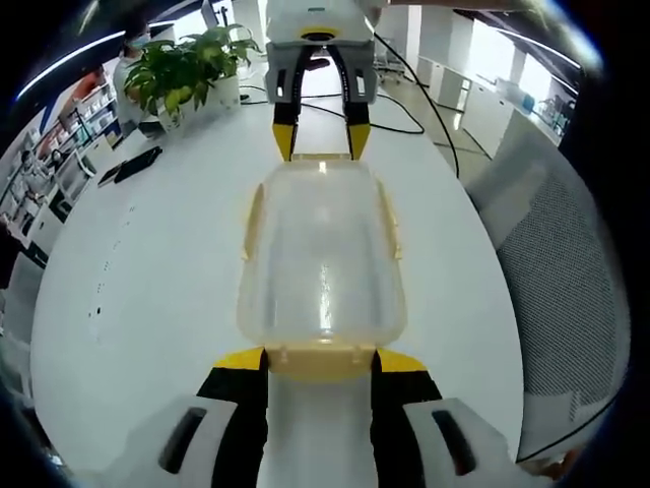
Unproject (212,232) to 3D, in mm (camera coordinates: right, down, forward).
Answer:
(-141, -25, 252)

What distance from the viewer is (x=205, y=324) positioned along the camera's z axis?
0.190 metres

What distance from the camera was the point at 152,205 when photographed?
0.292 m

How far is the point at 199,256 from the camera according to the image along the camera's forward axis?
0.233m

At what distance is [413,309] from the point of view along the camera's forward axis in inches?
7.62

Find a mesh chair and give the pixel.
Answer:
(569, 285)

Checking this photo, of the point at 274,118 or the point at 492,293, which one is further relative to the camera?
the point at 492,293

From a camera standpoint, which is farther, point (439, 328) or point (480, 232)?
point (480, 232)

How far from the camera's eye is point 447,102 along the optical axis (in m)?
2.408

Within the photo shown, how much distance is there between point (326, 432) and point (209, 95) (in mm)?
709

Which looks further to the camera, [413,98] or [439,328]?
[413,98]

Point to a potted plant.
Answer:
[188, 71]

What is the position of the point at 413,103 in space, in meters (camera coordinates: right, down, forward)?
(1.418, -2.282, 2.507)

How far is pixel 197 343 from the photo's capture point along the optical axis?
179mm

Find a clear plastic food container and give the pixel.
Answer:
[323, 260]

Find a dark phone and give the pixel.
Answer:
[132, 164]

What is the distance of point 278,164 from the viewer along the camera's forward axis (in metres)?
0.319

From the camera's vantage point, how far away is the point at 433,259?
0.222 meters

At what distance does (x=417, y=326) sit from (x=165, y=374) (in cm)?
27.0

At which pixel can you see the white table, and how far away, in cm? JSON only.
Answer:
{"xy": [153, 285], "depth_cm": 21.3}

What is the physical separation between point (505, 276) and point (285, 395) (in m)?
0.319

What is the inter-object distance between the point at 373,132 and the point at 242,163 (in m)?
0.256
